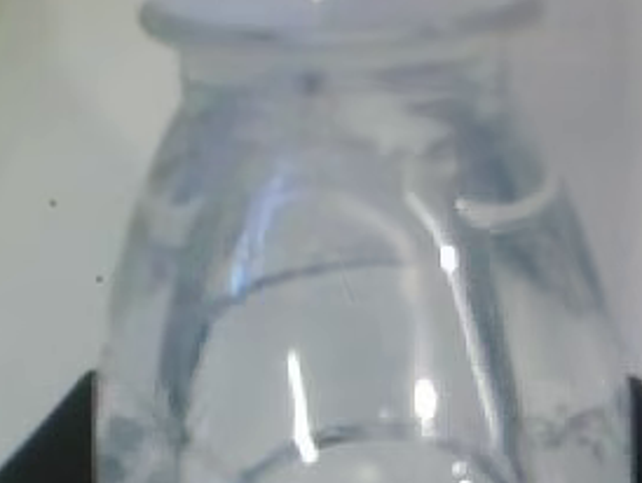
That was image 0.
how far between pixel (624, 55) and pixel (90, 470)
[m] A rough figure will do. 0.19
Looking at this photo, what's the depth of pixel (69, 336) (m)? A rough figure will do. 0.28
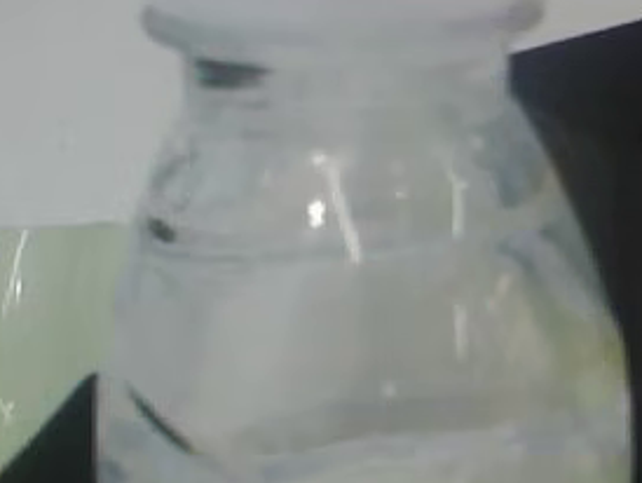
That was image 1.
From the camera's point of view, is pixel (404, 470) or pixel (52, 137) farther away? pixel (52, 137)
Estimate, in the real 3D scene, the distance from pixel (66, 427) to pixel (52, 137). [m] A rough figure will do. 0.47
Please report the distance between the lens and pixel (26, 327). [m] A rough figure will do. 0.37
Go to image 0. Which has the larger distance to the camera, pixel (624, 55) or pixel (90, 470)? pixel (624, 55)
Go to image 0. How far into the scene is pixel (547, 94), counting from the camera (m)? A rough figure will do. 0.26
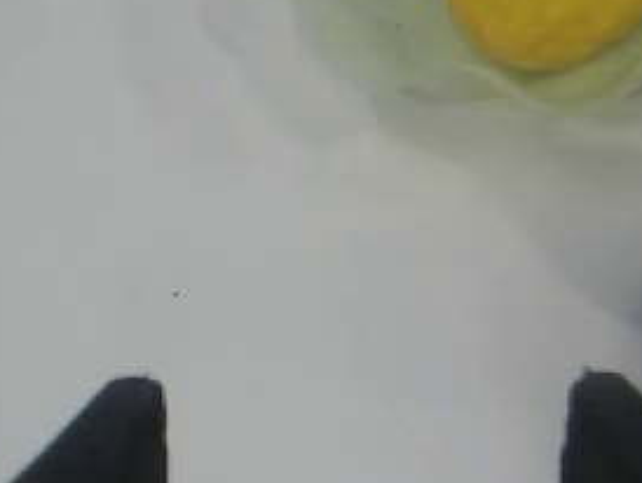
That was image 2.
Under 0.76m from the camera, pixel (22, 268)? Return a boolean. true
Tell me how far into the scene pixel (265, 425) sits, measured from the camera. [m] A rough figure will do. 0.37
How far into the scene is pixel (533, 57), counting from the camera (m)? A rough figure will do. 0.39
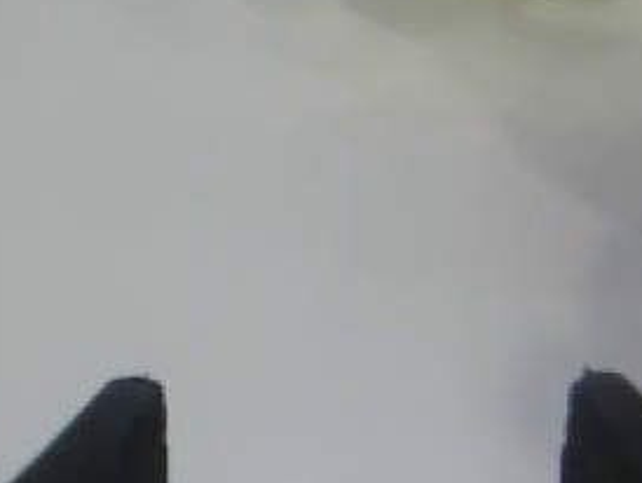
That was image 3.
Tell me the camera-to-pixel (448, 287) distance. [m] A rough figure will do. 0.35
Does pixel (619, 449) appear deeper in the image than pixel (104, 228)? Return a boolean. false
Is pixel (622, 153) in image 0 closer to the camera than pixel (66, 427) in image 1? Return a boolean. false
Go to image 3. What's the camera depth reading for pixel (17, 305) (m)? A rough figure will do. 0.37
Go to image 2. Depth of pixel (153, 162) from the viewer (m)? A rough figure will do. 0.43
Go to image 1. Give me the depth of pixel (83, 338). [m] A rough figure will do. 0.36
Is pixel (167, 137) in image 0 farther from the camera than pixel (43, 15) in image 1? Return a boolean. false
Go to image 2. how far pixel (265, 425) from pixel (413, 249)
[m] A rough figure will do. 0.08
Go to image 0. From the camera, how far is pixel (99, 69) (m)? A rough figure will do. 0.28
